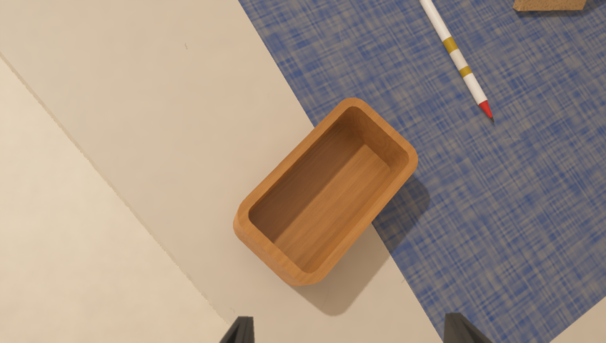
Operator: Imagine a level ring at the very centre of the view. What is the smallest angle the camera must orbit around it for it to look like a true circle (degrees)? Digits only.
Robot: 19
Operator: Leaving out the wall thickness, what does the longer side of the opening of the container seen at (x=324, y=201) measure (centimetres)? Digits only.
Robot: 10
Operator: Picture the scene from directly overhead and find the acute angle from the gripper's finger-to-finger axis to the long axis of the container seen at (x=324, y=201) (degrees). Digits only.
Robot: 47
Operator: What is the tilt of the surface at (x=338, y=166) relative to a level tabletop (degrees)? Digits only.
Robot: 0
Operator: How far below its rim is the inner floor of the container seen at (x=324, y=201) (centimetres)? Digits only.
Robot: 3
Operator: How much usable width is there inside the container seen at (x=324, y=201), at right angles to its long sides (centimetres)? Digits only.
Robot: 5
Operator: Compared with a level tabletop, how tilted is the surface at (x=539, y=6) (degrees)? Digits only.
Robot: 52
